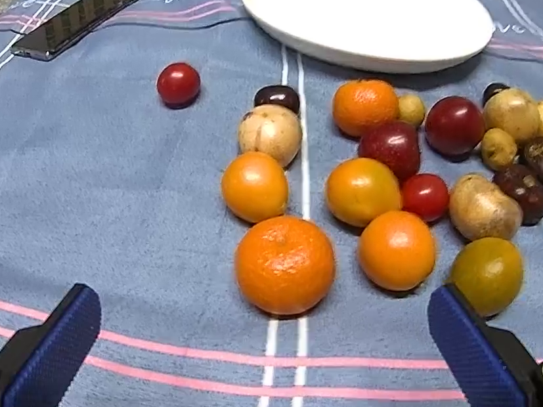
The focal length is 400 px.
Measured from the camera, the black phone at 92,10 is 413 millimeters away.
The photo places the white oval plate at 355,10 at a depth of 397 millimeters.
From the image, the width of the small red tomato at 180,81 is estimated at 32 millimeters.
